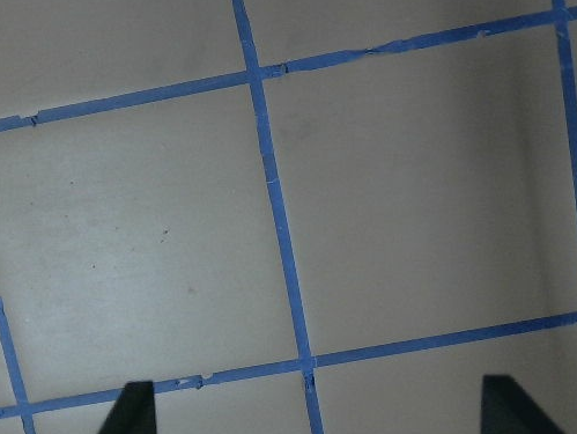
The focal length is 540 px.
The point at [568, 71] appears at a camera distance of 41.7 centimetres.
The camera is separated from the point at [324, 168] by 43.0 centimetres.
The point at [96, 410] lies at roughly 46.5 centimetres from the camera.
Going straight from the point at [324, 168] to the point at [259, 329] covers 14.4 centimetres.
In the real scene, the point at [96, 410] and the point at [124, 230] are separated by 16.0 centimetres, point to point.
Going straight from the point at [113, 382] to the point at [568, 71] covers 44.7 centimetres.
